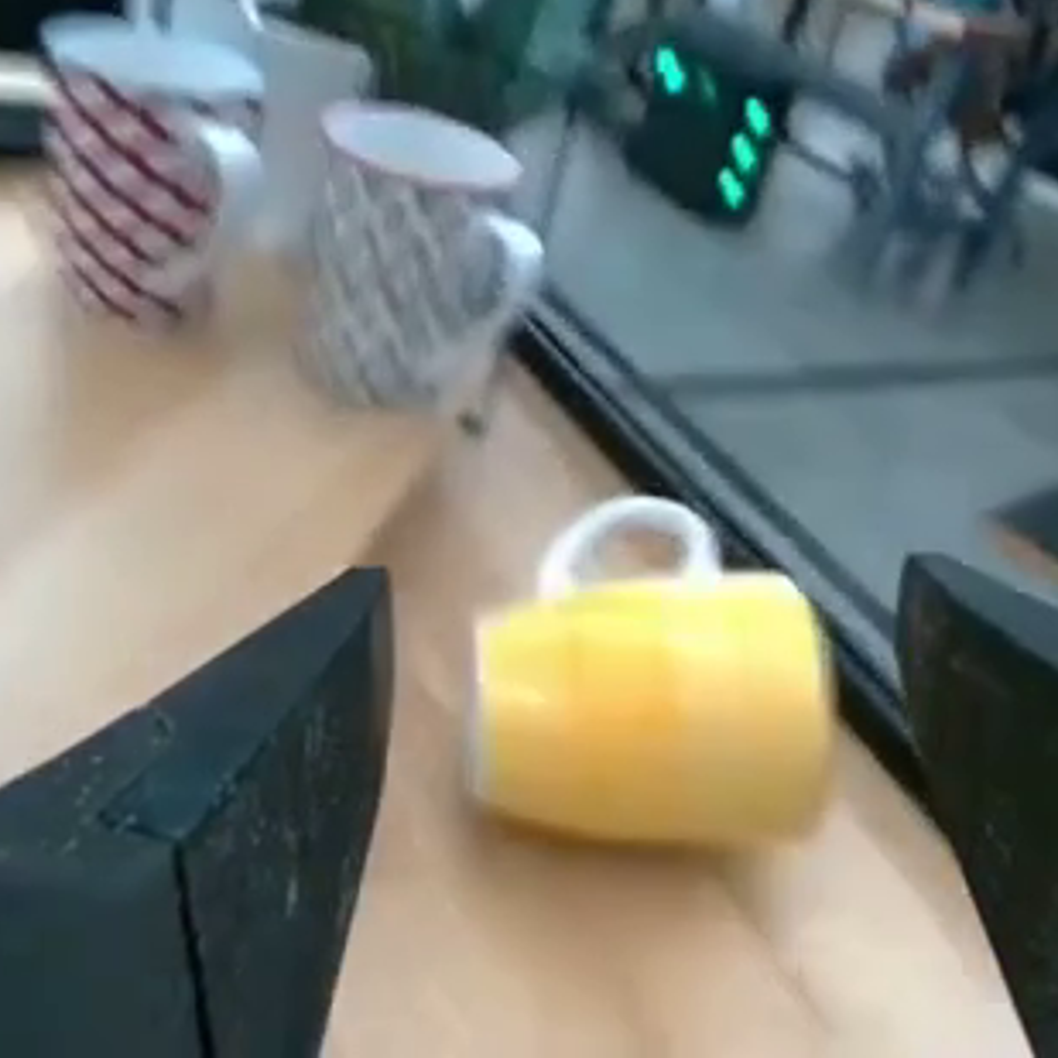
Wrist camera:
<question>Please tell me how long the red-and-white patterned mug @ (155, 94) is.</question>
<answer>4.7in</answer>
